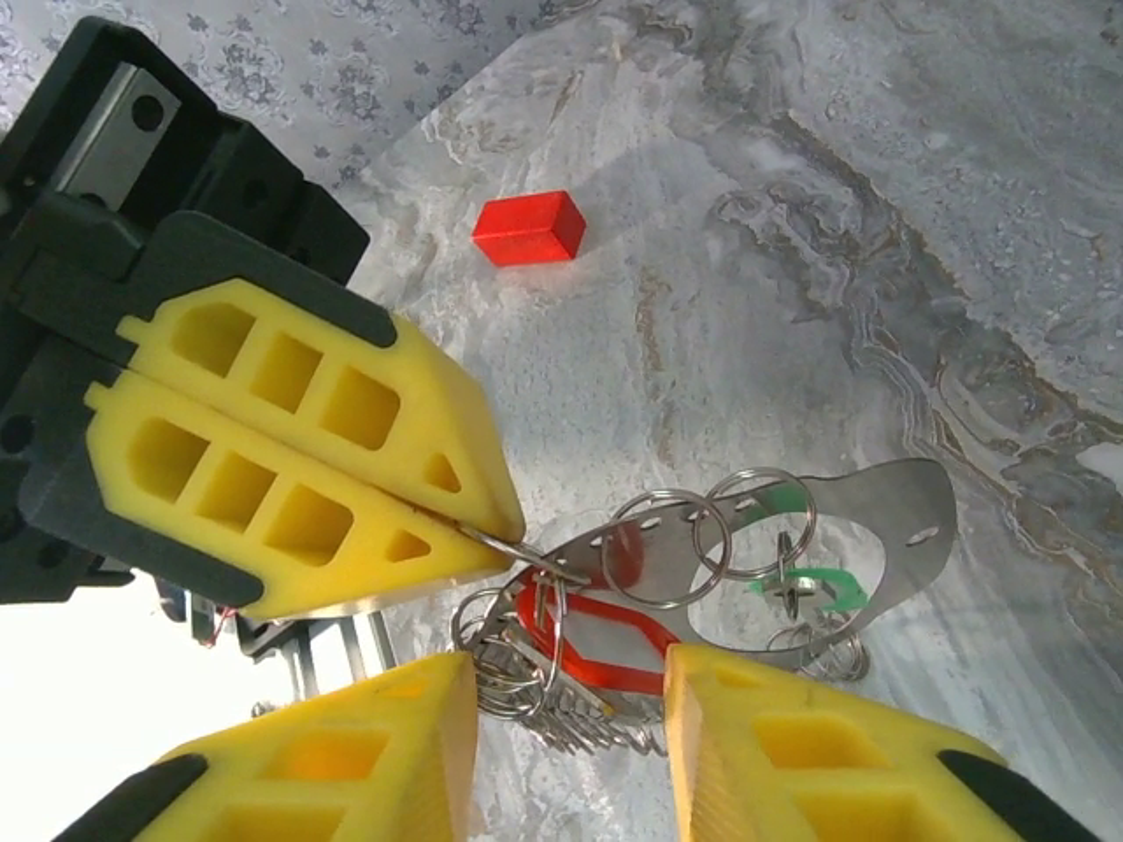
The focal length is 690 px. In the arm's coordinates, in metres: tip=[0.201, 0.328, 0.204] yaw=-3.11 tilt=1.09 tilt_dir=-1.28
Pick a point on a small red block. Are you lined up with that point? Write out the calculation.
Small red block: at (527, 228)
Spot straight below the gripper: (649, 717)
Error right in the picture ≈ -0.093 m
Error up in the picture ≈ 0.291 m
Picture right, in the arm's axes = (cos(yaw), sin(yaw)) = (cos(-3.11), sin(-3.11)) = (-1.000, -0.032)
Picture up, in the arm's axes = (-sin(yaw), cos(yaw)) = (0.032, -1.000)
Move = error right × picture right + error up × picture up = -0.093 × (-1.000, -0.032) + 0.291 × (0.032, -1.000) = (0.102, -0.288) m
Goal = tip + move = (0.201, 0.328) + (0.102, -0.288) = (0.303, 0.040) m
Distance to move = √(0.102² + (-0.288)²) = 0.306 m
Lined up (within 0.02 m)? 0.306 ≥ 0.02, so no
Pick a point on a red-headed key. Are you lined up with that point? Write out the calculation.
Red-headed key: at (606, 642)
Spot straight below the gripper: (649, 717)
Error right in the picture ≈ -0.005 m
Error up in the picture ≈ 0.012 m
Picture right, in the arm's axes = (cos(yaw), sin(yaw)) = (cos(-3.11), sin(-3.11)) = (-1.000, -0.032)
Picture up, in the arm's axes = (-sin(yaw), cos(yaw)) = (0.032, -1.000)
Move = error right × picture right + error up × picture up = -0.005 × (-1.000, -0.032) + 0.012 × (0.032, -1.000) = (0.005, -0.012) m
Goal = tip + move = (0.201, 0.328) + (0.005, -0.012) = (0.206, 0.316) m
Distance to move = √(0.005² + (-0.012)²) = 0.013 m
Lined up (within 0.02 m)? 0.013 < 0.02, so yes
